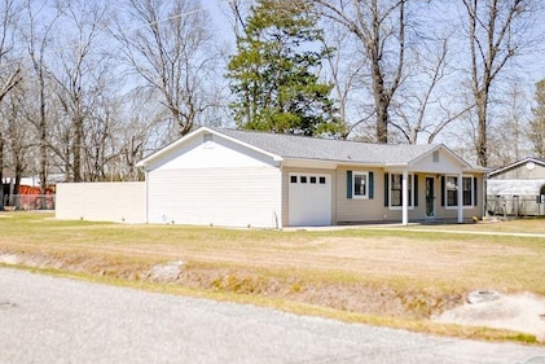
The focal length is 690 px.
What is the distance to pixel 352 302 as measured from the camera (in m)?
10.8

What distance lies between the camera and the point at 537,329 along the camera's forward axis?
8.88 meters

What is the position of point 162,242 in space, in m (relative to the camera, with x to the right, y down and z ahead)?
(-3.07, 1.70, 19.12)

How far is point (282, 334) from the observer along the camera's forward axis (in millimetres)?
8101

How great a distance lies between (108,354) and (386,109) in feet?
120

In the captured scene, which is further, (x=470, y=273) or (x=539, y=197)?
(x=539, y=197)

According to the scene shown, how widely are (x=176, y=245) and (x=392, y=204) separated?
47.1 ft

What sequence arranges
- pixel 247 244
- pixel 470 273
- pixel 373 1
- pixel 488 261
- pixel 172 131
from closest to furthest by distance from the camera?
pixel 470 273 < pixel 488 261 < pixel 247 244 < pixel 373 1 < pixel 172 131

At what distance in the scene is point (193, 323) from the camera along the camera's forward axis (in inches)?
342

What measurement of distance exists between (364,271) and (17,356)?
7458 millimetres

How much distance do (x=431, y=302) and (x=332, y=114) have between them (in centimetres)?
3479

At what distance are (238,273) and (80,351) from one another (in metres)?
6.06

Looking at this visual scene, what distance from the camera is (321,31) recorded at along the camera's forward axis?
44.1 m

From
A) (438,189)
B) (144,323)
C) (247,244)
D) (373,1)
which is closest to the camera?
(144,323)

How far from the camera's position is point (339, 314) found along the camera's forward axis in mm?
9831

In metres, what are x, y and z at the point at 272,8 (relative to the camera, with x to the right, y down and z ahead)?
(-0.01, -10.86, 42.92)

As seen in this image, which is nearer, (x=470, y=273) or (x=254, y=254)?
(x=470, y=273)

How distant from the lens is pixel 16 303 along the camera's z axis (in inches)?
393

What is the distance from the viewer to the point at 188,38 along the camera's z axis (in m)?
47.5

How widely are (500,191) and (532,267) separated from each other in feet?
94.3

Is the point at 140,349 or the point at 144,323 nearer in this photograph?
the point at 140,349

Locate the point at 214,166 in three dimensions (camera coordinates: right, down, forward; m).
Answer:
(-2.28, -0.61, 26.83)

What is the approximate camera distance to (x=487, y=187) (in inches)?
1659
